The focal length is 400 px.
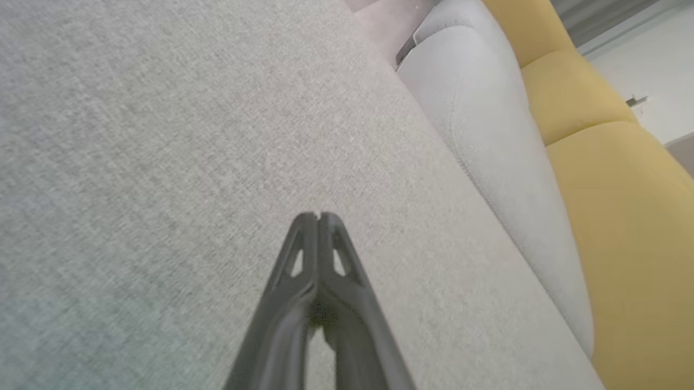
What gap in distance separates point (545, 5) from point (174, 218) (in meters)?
2.889

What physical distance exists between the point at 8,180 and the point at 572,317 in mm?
819

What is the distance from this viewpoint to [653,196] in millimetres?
1089

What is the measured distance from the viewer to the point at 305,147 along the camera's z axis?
19.9 centimetres

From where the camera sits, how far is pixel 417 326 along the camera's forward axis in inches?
8.14

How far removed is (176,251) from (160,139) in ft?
0.136

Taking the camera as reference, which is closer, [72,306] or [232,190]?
[72,306]

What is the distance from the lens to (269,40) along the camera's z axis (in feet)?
0.712

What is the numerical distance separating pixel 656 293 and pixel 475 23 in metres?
1.174

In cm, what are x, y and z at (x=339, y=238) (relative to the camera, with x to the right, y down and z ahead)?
(-0.2, 1.0, 9.5)

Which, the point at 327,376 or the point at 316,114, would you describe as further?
the point at 316,114

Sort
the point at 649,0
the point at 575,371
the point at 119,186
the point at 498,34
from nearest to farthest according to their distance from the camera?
the point at 119,186, the point at 575,371, the point at 498,34, the point at 649,0

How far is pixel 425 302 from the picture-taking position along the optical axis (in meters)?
0.222

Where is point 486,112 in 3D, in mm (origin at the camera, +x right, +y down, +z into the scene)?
(274, -163, 806)

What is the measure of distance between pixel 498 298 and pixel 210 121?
25.0 cm

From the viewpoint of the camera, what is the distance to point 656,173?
3.838 ft

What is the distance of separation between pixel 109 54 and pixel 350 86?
164 millimetres

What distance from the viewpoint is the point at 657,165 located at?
1.208 m

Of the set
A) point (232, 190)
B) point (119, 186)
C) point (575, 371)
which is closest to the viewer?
point (119, 186)

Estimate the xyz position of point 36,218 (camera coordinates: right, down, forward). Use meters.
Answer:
(-0.084, 0.006, 0.099)

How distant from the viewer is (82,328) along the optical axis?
9.8 centimetres

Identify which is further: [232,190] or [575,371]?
[575,371]

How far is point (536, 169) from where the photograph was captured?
883 millimetres
